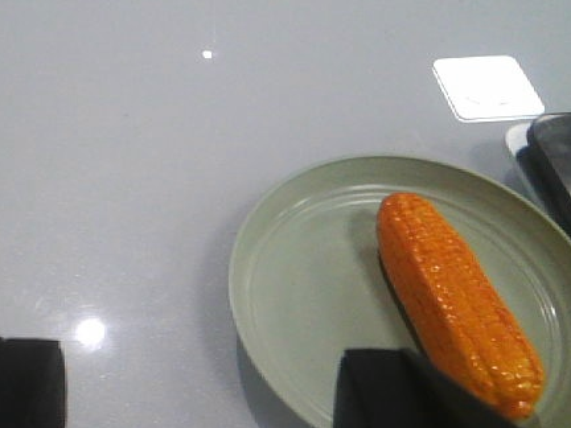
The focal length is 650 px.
If we cropped this photo down to only its right half, would the corn still be in it?
Yes.
Is a left pan the correct fix for the corn being off-centre?
No.
